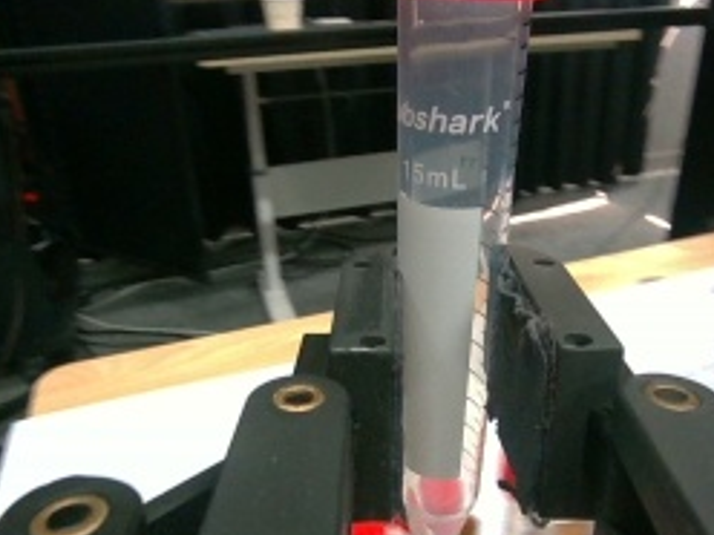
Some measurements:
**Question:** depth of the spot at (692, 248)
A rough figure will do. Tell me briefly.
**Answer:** The spot at (692, 248) lies at roughly 0.7m from the camera.

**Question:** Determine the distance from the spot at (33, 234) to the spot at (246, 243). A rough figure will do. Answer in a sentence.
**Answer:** The spot at (33, 234) and the spot at (246, 243) sit about 0.7m from each other.

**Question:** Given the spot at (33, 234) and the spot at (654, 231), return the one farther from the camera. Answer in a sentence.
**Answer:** Of the two, the spot at (33, 234) and the spot at (654, 231), the farther is the spot at (654, 231).

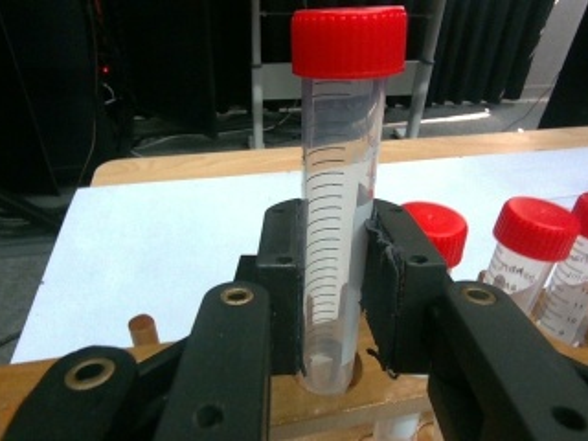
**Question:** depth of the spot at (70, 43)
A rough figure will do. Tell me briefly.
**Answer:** The spot at (70, 43) lies at roughly 1.2m from the camera.

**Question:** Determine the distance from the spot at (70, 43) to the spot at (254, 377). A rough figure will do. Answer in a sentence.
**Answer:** The spot at (70, 43) and the spot at (254, 377) sit about 1.4m from each other.

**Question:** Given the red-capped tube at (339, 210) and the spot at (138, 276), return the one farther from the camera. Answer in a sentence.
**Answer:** Of the two, the red-capped tube at (339, 210) and the spot at (138, 276), the farther is the spot at (138, 276).

